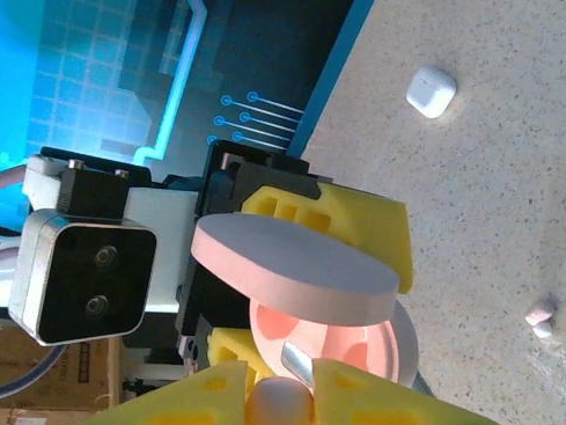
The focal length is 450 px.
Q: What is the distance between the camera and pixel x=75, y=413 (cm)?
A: The depth is 174.8 cm.
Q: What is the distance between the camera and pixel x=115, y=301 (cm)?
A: The depth is 16.1 cm.
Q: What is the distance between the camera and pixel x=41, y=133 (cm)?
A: The depth is 68.0 cm.
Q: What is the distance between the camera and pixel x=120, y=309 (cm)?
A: The depth is 16.3 cm.
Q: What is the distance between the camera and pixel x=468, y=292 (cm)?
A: The depth is 41.0 cm.
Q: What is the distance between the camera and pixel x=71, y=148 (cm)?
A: The depth is 70.8 cm.
